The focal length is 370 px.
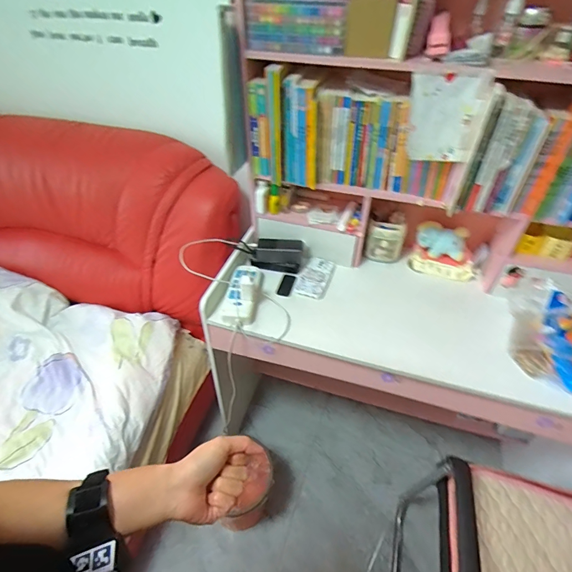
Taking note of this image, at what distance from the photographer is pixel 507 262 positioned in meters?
0.919

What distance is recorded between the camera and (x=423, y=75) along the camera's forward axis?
693 millimetres

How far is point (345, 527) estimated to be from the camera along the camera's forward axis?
122.0 cm

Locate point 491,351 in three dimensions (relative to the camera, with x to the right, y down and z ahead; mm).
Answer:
(523, 167, 931)

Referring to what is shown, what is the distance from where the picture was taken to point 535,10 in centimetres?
66.0

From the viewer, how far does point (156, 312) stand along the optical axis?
4.042 ft

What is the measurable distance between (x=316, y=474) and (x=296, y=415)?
22.7 centimetres

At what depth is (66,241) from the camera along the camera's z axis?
1.236 m

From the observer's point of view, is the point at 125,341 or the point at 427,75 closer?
the point at 427,75

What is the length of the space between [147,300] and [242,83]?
73.8 centimetres

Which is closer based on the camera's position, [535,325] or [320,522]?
[535,325]

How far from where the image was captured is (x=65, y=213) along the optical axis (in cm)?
115.6

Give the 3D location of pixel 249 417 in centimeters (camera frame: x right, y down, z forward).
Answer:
(-15.0, 53.5, 148.6)

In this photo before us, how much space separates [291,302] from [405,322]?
0.322 m

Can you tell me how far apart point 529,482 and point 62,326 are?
1395 millimetres

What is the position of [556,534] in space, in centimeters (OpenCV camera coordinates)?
(60.6, 55.8, 82.0)

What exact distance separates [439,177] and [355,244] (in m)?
0.276

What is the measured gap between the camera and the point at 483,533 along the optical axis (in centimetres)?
81.0

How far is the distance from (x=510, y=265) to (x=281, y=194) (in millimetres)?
628

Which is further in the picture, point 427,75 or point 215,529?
point 215,529

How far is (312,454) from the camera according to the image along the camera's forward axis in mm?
1399

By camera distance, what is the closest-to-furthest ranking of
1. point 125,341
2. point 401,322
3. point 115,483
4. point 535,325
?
point 115,483
point 535,325
point 401,322
point 125,341

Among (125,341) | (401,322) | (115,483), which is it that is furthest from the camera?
(125,341)
